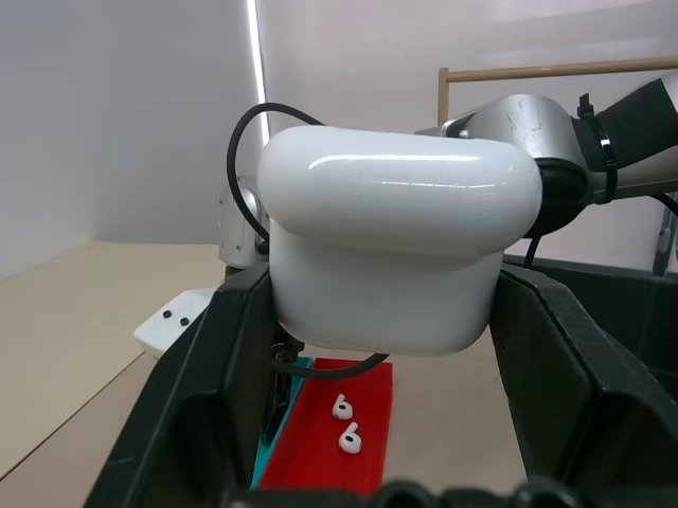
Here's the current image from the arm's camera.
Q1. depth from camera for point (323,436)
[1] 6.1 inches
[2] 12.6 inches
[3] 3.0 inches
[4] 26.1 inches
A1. [2] 12.6 inches

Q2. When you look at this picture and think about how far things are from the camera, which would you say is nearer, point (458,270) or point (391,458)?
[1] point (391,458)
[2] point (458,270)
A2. [2] point (458,270)

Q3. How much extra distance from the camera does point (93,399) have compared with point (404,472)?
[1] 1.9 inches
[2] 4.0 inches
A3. [2] 4.0 inches

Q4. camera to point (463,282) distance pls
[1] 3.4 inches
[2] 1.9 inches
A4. [1] 3.4 inches

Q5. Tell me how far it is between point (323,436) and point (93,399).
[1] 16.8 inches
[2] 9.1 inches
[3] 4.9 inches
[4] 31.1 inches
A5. [2] 9.1 inches

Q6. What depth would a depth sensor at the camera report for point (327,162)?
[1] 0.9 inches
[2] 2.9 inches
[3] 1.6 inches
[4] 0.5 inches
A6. [2] 2.9 inches

